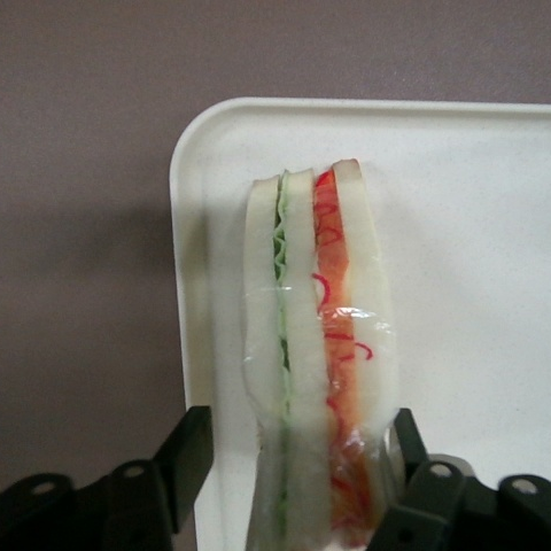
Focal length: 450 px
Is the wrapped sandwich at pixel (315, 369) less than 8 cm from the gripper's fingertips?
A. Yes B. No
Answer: A.
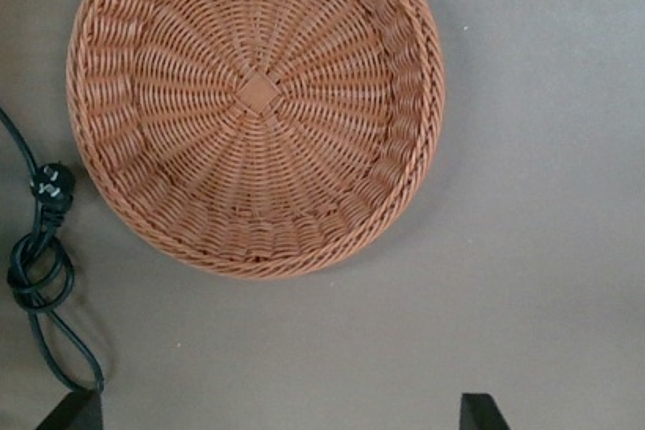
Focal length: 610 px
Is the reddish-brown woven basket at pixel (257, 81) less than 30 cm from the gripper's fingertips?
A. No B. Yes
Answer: A.
